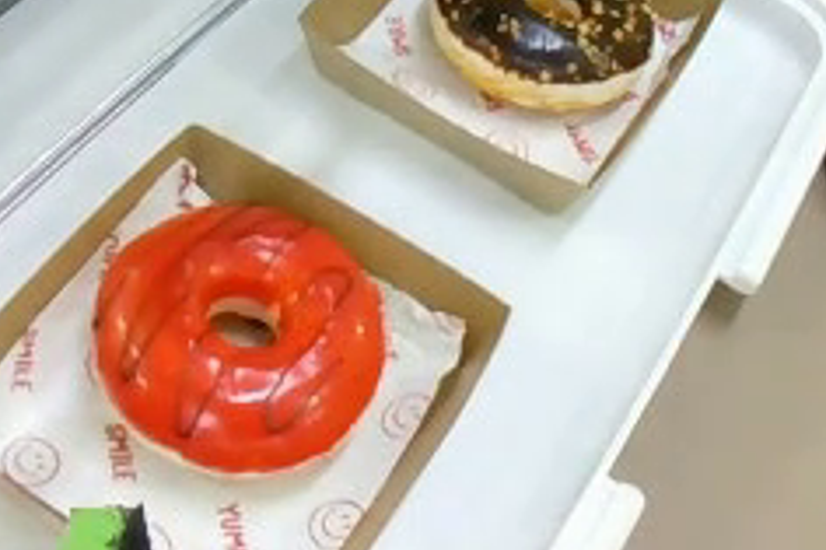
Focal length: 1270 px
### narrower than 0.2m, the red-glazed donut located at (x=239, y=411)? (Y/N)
Y.

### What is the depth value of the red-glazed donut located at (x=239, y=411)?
About 14.7in.

